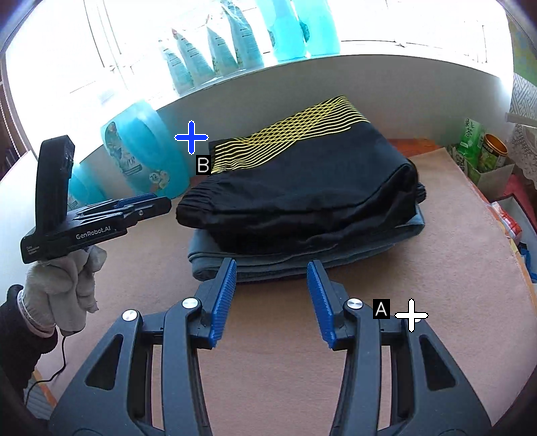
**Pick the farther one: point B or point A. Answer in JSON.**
{"answer": "point B"}

